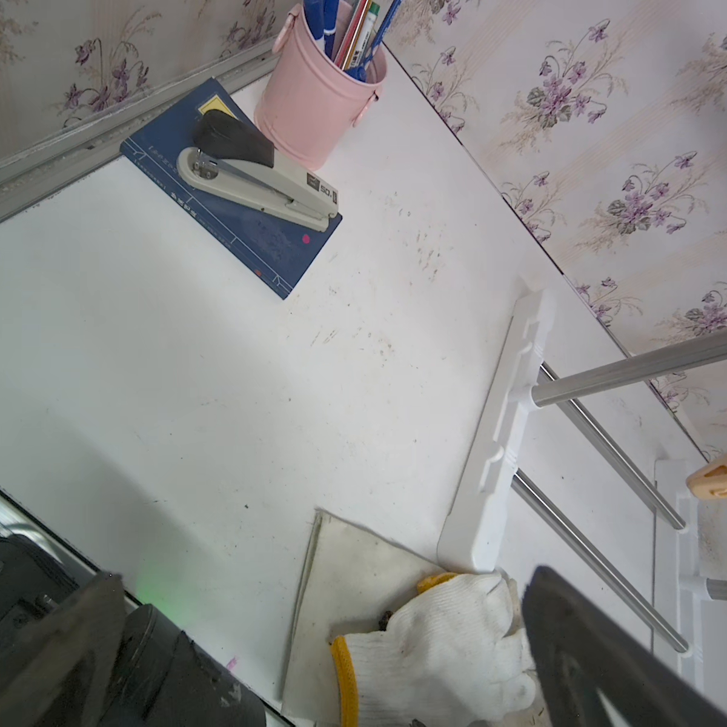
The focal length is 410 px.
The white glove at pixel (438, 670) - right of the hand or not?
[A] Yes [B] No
A
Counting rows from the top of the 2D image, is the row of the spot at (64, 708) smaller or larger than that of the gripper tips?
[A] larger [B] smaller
A
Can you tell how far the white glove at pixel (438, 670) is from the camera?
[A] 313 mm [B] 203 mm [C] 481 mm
A
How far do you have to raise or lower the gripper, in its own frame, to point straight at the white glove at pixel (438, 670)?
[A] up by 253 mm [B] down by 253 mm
B
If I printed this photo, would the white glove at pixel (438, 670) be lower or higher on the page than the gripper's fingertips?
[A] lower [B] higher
A
